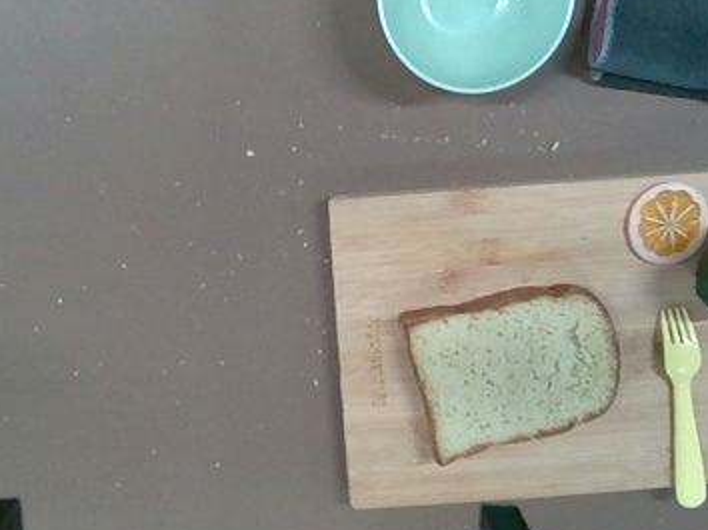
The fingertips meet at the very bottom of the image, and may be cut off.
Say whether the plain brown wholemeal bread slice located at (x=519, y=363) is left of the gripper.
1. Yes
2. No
2
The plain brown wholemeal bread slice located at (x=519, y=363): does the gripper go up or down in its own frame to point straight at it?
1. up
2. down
2
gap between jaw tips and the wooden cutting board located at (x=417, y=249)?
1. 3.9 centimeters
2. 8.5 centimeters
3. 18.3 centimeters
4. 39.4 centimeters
4
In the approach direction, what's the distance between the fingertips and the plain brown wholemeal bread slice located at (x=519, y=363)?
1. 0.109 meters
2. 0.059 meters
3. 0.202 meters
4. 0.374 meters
4
